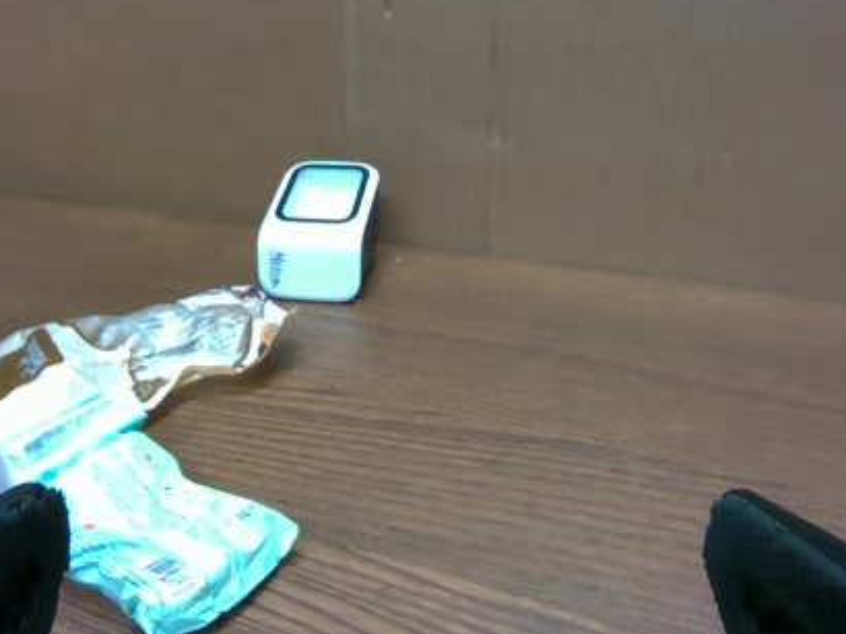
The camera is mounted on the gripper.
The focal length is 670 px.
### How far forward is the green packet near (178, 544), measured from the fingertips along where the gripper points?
147 millimeters

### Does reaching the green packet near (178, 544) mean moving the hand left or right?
left

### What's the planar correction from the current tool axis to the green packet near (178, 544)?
95 millimeters to the left and 161 millimeters down

